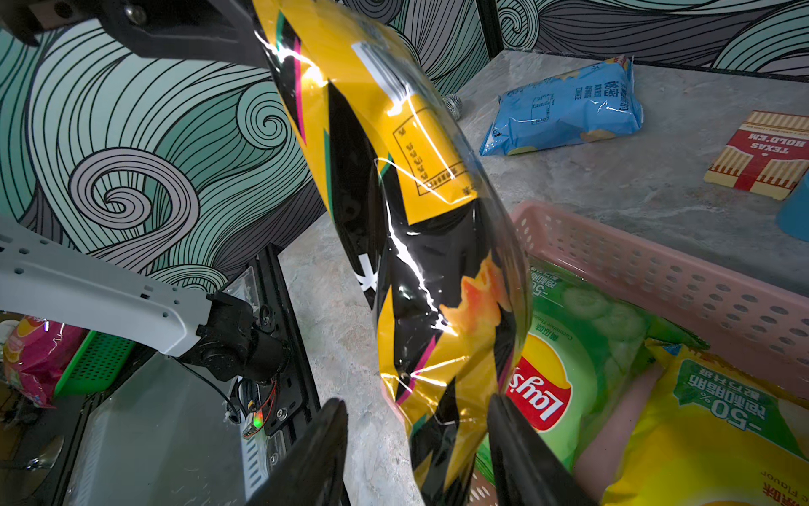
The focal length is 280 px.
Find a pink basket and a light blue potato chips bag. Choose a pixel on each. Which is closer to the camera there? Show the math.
Pink basket: at (748, 317), depth ≈ 22.8 cm
Light blue potato chips bag: at (579, 106), depth ≈ 38.2 cm
Depths: 22.8 < 38.2
Closer: pink basket
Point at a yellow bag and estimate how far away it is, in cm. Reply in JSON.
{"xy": [717, 447], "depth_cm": 17.4}
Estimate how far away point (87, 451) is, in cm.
58.5
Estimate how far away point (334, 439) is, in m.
0.082
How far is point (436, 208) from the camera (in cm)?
9.7
